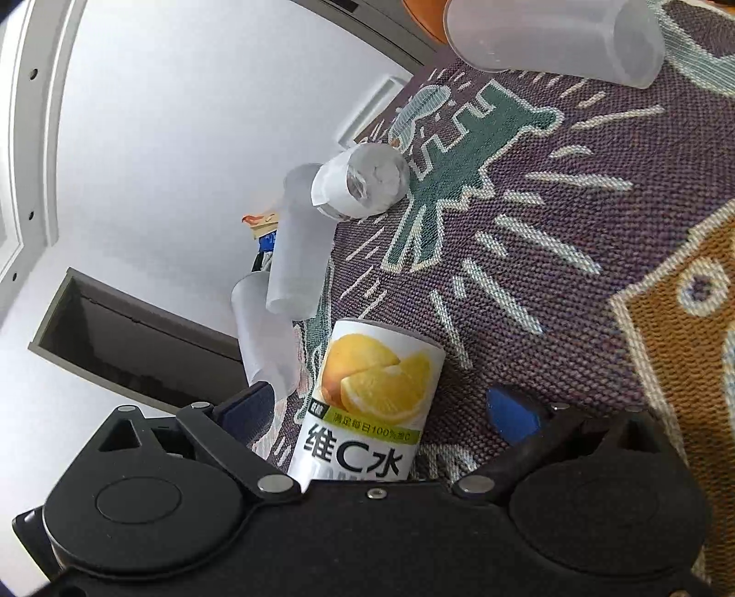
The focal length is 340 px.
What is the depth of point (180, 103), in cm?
138.0
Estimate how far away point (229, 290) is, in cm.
249.5
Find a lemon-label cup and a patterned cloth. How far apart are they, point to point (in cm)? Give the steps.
Lemon-label cup: pixel (371, 398), depth ≈ 14.9 cm
Patterned cloth: pixel (560, 241), depth ≈ 14.7 cm
Gap in the image plane ≈ 11.6 cm
Depth gap = 14.9 - 14.7 = 0.2 cm
Distance = √(gap in the image plane² + depth gap²) = √(11.6² + 0.2²) = 11.6 cm
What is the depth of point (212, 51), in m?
1.20
